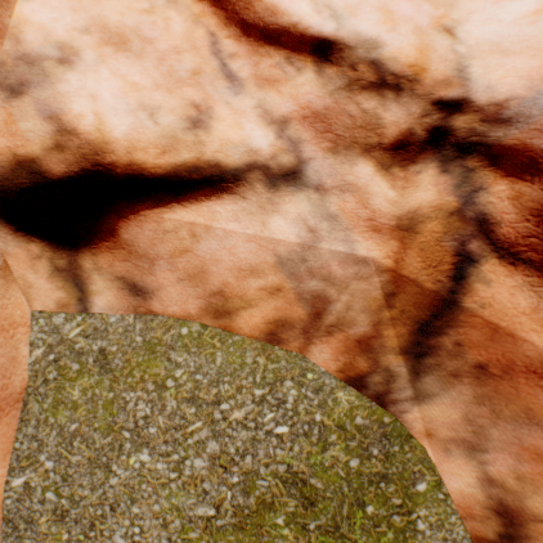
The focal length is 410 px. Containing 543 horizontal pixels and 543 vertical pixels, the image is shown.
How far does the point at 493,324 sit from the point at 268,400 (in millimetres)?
1505

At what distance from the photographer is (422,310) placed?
2.87 metres

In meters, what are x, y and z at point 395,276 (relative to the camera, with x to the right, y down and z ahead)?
(0.81, 0.01, 2.87)

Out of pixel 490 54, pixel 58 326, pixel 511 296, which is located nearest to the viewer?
pixel 511 296

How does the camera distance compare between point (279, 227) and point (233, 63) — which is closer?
point (279, 227)

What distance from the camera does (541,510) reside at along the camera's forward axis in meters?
2.98

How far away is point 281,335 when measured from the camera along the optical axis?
3.08 metres

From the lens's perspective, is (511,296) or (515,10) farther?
(515,10)

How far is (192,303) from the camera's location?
295cm

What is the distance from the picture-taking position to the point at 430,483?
3180mm

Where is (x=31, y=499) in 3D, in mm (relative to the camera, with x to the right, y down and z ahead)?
(-1574, 1474, 2693)

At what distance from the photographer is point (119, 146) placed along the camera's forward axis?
2.82m

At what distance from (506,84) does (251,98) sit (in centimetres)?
181

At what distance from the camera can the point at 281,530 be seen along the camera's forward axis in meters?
2.96

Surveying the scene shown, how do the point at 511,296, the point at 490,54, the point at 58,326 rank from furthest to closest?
the point at 490,54 → the point at 58,326 → the point at 511,296

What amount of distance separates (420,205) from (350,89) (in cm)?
108

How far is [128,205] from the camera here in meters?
2.66

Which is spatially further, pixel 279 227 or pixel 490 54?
pixel 490 54

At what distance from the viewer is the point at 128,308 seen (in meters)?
2.94

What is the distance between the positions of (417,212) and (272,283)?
109 cm

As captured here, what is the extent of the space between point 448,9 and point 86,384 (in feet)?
13.0

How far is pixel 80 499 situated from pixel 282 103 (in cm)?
315

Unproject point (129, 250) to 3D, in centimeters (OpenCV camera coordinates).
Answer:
(-100, -15, 278)
